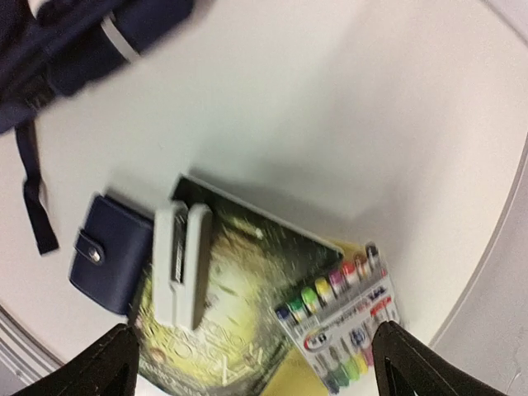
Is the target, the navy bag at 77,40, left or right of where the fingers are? left
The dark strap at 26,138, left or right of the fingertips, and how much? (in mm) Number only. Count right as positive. -269
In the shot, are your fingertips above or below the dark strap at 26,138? below
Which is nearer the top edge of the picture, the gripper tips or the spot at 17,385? the gripper tips
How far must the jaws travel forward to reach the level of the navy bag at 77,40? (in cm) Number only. 17.2
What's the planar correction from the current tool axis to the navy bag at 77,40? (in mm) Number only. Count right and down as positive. -162, -128
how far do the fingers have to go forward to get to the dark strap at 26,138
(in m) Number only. 0.193
